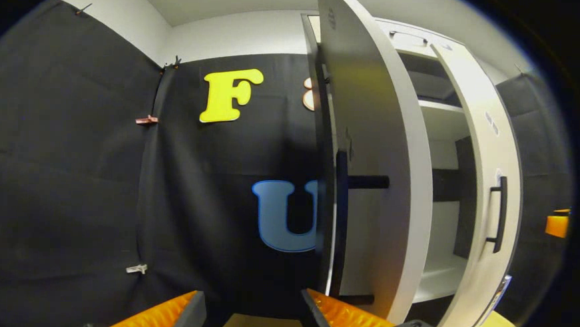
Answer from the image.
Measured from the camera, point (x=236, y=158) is 893 millimeters away.
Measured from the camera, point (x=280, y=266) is 807 millimeters away.
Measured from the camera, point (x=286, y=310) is 750 millimeters away.
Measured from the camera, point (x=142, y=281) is 612 millimeters away.
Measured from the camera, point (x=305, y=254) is 820 millimeters away.
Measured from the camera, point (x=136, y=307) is 514 millimeters away.
